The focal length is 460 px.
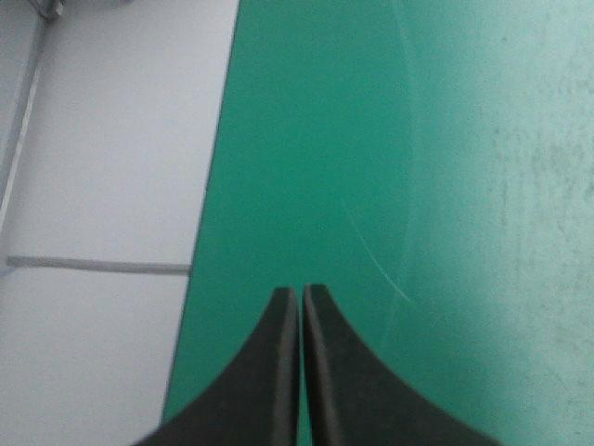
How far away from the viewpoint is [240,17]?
51.4cm

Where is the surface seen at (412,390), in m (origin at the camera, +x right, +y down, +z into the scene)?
(0.018, 0.029, 0.070)

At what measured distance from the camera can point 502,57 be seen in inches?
15.16

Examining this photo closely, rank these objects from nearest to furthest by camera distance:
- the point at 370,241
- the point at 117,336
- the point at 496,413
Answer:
the point at 496,413 → the point at 370,241 → the point at 117,336

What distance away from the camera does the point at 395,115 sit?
406 millimetres

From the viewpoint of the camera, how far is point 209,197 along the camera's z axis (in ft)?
1.499

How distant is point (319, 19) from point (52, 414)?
478 mm

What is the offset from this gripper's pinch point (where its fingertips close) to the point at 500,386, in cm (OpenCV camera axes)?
(14.0, 9.6, 19.6)

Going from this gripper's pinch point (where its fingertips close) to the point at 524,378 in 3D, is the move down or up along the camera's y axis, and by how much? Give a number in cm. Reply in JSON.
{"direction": "down", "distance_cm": 8.9}

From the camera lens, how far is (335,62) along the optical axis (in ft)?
1.467

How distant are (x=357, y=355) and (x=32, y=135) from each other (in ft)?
2.069

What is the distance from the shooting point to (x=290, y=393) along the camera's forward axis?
0.257 feet

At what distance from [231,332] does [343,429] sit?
359 millimetres

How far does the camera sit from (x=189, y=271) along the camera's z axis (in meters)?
0.445

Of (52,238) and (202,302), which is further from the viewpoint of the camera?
(52,238)

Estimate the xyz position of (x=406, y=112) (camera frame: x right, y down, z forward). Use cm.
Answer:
(9.9, -7.6, 40.3)

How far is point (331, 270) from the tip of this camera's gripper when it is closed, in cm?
26.9

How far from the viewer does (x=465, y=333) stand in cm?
33.4

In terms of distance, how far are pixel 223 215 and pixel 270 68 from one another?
6.33 inches

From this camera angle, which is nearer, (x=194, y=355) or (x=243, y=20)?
(x=194, y=355)

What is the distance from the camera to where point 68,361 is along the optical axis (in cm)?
47.0

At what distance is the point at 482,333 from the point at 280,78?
0.297 m

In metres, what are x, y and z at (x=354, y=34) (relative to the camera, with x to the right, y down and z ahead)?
(0.059, -0.161, 0.448)

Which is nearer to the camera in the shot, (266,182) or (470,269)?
(470,269)

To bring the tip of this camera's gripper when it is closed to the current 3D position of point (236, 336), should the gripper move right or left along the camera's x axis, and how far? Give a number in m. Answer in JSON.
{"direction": "left", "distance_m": 0.051}

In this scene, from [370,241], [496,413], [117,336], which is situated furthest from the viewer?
[117,336]

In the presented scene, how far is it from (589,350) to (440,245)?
116 millimetres
